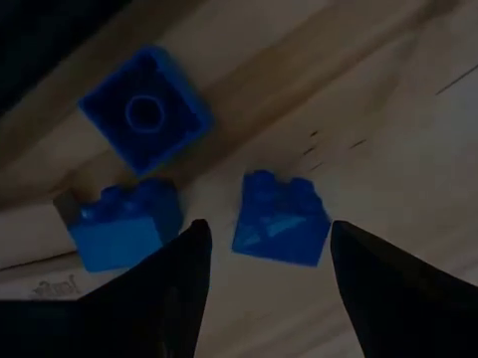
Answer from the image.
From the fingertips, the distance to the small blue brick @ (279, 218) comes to 0.3in.
